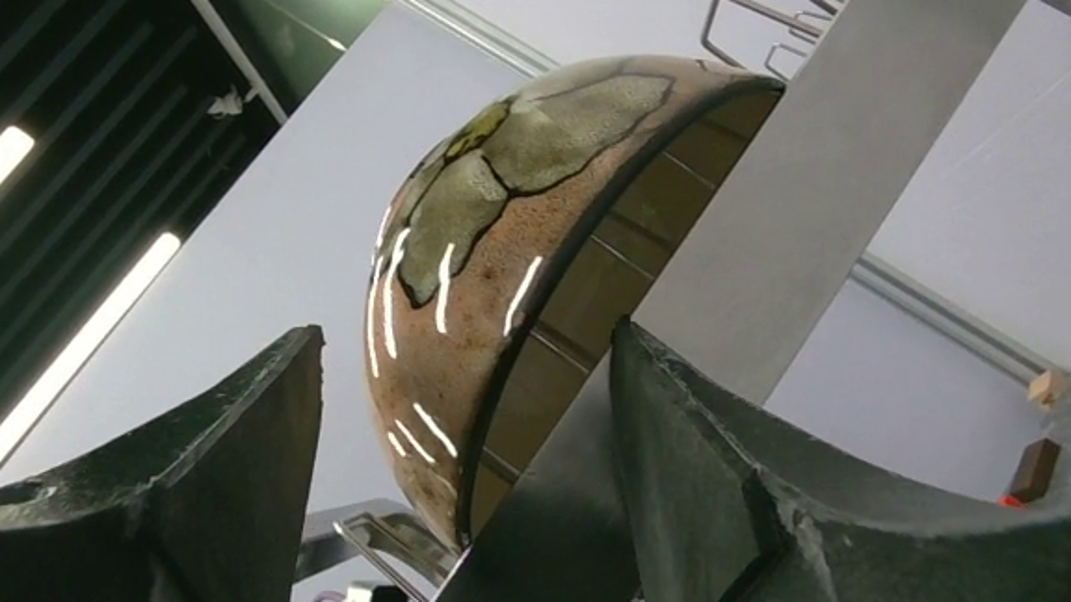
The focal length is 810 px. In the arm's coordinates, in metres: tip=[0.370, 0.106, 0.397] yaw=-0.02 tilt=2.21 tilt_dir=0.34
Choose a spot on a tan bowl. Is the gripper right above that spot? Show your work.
Tan bowl: pixel (545, 209)
Where the gripper would land: (465, 340)
Gap right in the picture: about 0.023 m
Gap up in the picture: about -0.019 m (measured parallel to the ground, though from here the point appears above the landing spot)
Picture right, in the arm's axes = (cos(yaw), sin(yaw)) = (cos(-0.02), sin(-0.02)) = (1.000, -0.020)
Picture up, in the arm's axes = (-sin(yaw), cos(yaw)) = (0.020, 1.000)
Move = gap right * picture right + gap up * picture up = 0.023 * (1.000, -0.020) + (-0.019) * (0.020, 1.000) = (0.023, -0.019) m
New position = tip + move = (0.370, 0.106) + (0.023, -0.019) = (0.393, 0.087) m
Distance to move = sqrt(0.023^2 + (-0.019)^2) = 0.030 m
Lined up (within 0.02 m)? 0.030 >= 0.02, so no
